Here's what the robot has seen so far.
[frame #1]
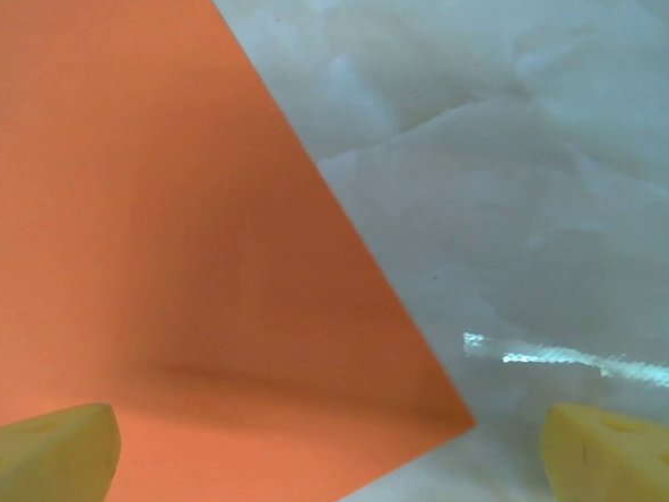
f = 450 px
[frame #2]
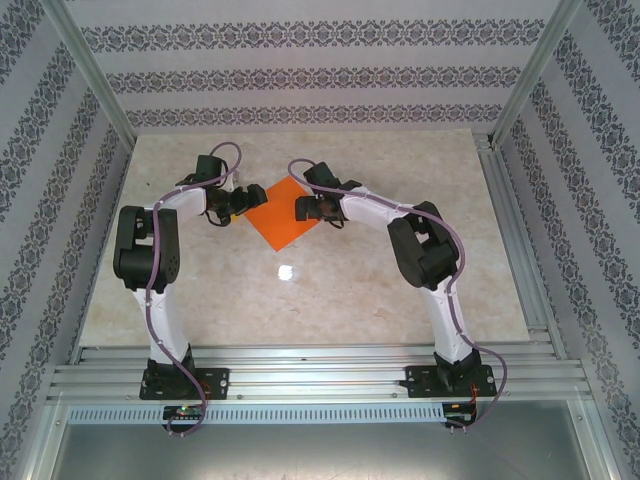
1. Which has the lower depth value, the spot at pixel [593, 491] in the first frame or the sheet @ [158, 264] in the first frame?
The spot at pixel [593, 491] in the first frame
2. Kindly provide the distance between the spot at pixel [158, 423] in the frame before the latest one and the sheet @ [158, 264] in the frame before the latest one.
4.2 centimetres
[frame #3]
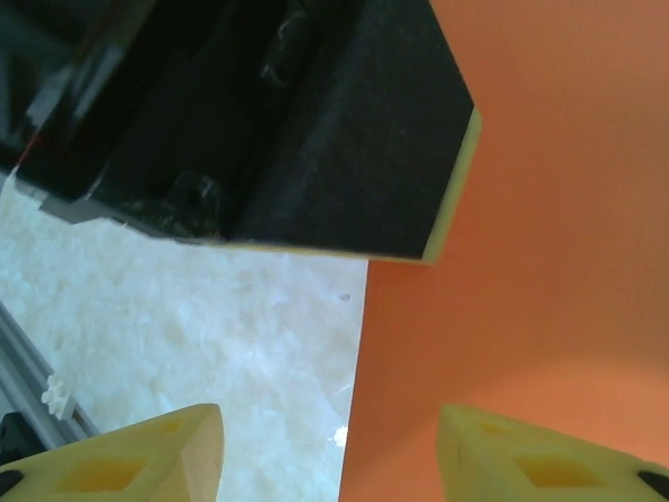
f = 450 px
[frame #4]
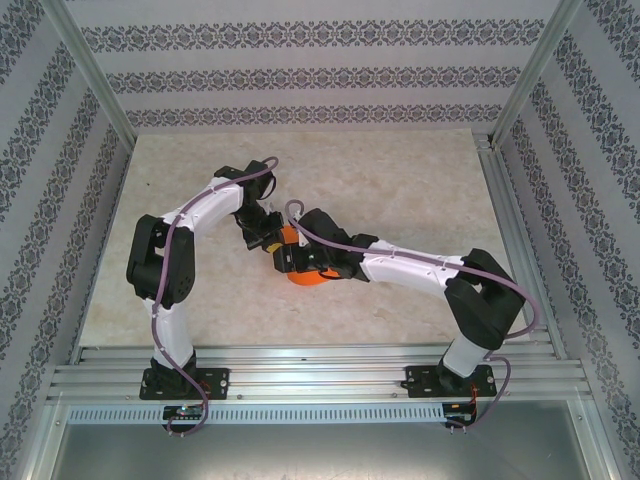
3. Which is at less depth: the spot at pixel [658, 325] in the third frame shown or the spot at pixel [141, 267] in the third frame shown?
The spot at pixel [658, 325] in the third frame shown
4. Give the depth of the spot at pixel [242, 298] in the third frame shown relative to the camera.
25.8 centimetres
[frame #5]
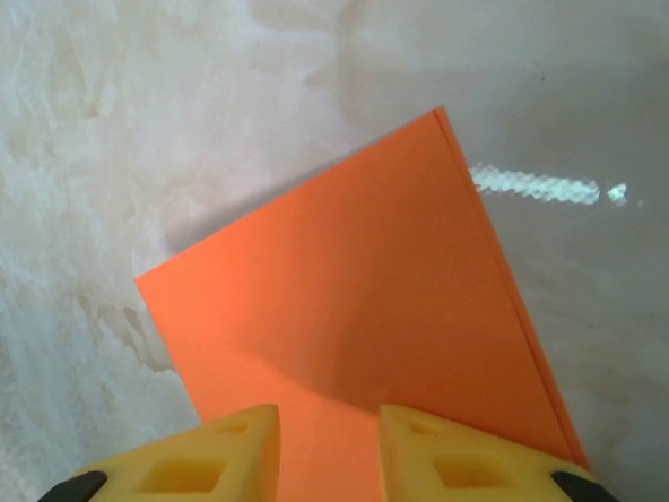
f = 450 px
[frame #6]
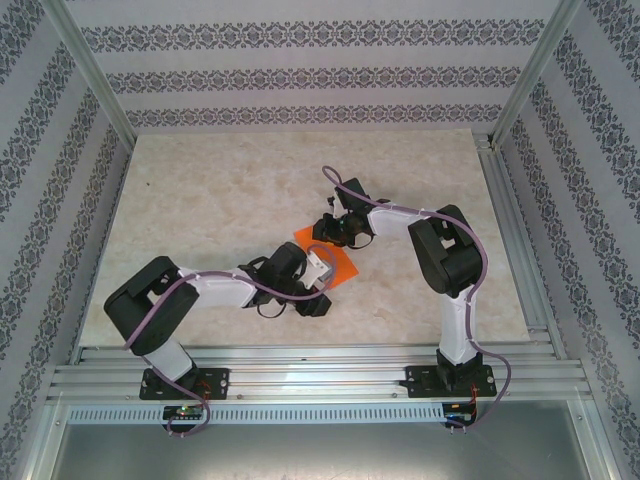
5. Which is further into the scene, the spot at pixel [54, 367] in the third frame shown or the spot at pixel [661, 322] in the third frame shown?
The spot at pixel [54, 367] in the third frame shown
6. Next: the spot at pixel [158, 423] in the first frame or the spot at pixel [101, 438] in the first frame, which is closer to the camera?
The spot at pixel [101, 438] in the first frame
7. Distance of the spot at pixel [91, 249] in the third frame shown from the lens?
35.0 centimetres
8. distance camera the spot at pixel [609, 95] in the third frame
16.9 centimetres
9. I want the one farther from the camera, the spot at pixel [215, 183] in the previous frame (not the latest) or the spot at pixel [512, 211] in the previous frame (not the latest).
The spot at pixel [215, 183] in the previous frame (not the latest)
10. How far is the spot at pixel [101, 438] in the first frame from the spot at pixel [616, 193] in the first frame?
12.3 centimetres
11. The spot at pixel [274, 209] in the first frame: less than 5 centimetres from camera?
No
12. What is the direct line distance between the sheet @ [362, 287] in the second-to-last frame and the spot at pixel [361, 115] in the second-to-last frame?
3.3 centimetres
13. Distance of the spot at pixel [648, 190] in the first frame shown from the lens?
10.2 centimetres
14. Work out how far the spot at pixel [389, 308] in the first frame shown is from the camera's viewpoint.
10.8 centimetres
